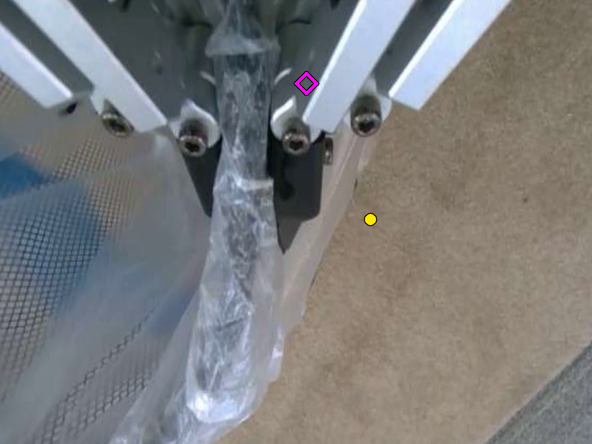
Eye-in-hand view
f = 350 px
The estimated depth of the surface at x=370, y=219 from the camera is 49.2 cm.
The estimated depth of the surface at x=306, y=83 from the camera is 8.6 cm.
